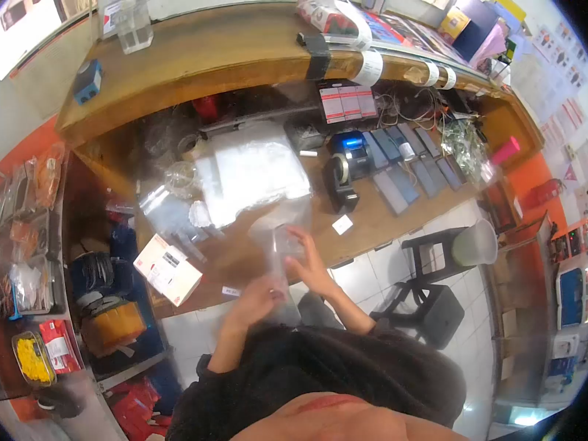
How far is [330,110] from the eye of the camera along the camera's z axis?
2.351 ft

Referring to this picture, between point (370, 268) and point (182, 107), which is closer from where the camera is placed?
point (182, 107)

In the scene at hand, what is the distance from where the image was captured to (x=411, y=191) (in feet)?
2.541

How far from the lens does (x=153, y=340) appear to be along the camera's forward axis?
3.400 feet

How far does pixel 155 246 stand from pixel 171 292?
128 mm

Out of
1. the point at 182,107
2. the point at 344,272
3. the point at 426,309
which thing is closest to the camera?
the point at 182,107

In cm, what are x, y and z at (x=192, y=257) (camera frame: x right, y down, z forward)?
(-28.1, 10.5, 58.3)

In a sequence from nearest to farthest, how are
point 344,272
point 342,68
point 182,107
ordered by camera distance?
point 342,68, point 182,107, point 344,272

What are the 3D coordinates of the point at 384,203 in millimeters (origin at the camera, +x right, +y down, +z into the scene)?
(316, -59, 748)

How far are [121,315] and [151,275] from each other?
0.911 metres

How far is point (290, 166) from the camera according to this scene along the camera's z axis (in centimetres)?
67.0

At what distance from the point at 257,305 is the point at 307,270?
0.116 meters

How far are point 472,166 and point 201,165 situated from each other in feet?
4.140

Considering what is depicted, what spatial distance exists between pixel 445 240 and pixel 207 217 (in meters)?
1.306

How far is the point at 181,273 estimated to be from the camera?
50.3 cm

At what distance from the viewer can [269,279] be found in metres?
0.404

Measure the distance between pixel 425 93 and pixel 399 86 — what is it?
0.171 metres

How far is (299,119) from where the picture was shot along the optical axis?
0.744 m

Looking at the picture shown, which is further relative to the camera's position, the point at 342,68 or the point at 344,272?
the point at 344,272

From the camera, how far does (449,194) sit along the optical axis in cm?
82.0

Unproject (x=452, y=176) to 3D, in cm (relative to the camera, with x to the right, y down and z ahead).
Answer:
(74.3, -19.9, 85.6)

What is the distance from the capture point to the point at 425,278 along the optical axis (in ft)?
4.463
